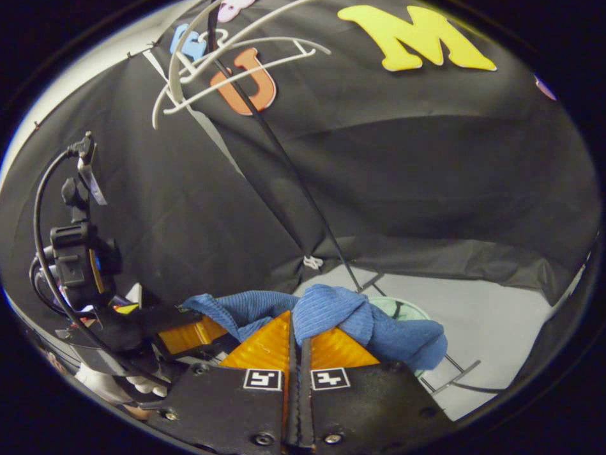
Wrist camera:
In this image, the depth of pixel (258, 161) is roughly 64.7 centimetres.
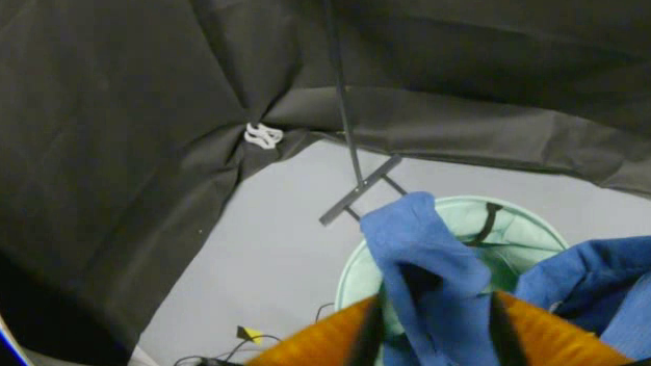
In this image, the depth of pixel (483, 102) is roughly 71.8 centimetres.
